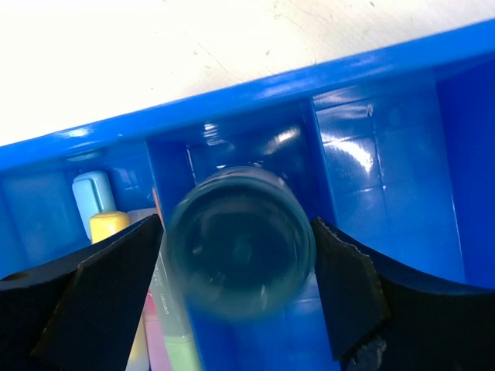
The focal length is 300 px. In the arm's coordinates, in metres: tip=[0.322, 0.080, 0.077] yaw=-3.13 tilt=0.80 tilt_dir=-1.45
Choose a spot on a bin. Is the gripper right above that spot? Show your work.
Bin: pixel (379, 137)
Where the gripper would land: (234, 223)
Offset right in the image: about 0.083 m
Offset up in the image: about 0.047 m
Image right, in the arm's axes = (cos(yaw), sin(yaw)) = (cos(-3.13), sin(-3.13)) = (-1.000, -0.012)
Image up, in the arm's axes = (-sin(yaw), cos(yaw)) = (0.012, -1.000)
Move = offset right * image right + offset up * image up = 0.083 * (-1.000, -0.012) + 0.047 * (0.012, -1.000) = (-0.082, -0.048) m
Goal = tip + move = (0.322, 0.080) + (-0.082, -0.048) = (0.240, 0.032) m
Distance to move = sqrt((-0.082)^2 + (-0.048)^2) = 0.095 m
Lined up (within 0.02 m)? 0.095 >= 0.02, so no
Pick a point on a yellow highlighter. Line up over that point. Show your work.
Yellow highlighter: pixel (105, 224)
Where the gripper would land: (234, 223)
Offset right in the image: about -0.083 m
Offset up in the image: about -0.008 m
Image right, in the arm's axes = (cos(yaw), sin(yaw)) = (cos(-3.13), sin(-3.13)) = (-1.000, -0.012)
Image up, in the arm's axes = (-sin(yaw), cos(yaw)) = (0.012, -1.000)
Move = offset right * image right + offset up * image up = -0.083 * (-1.000, -0.012) + (-0.008) * (0.012, -1.000) = (0.083, 0.009) m
Goal = tip + move = (0.322, 0.080) + (0.083, 0.009) = (0.405, 0.089) m
Distance to move = sqrt(0.083^2 + 0.009^2) = 0.083 m
Already lined up (within 0.02 m)? 0.083 >= 0.02, so no
